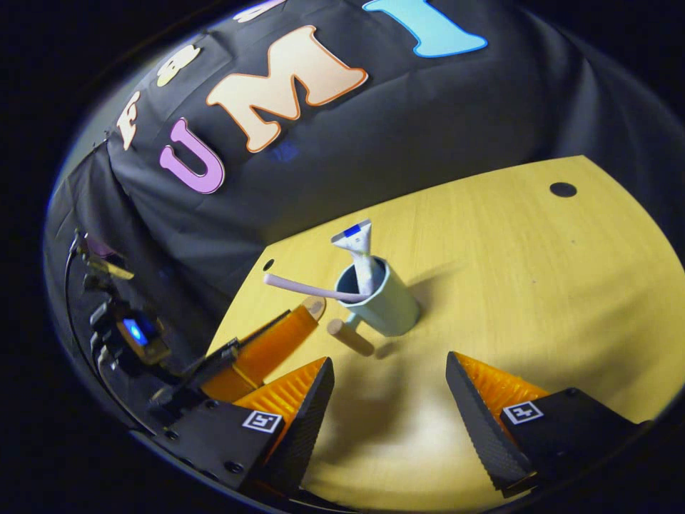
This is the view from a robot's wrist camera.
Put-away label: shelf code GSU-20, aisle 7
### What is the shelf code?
GSU-20

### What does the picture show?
A robot gripper faces a wooden table with a mug holding a couple of slim items, while another orange-fingered gripper reaches in from the left and colorful letters hang on a black cloth behind.

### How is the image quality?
It's a fisheye view with dark edges, a brightly lit table and slightly soft detail.

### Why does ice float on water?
Ice is less dense than liquid water.

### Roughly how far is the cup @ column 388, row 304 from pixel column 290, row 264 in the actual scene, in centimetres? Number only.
41.8

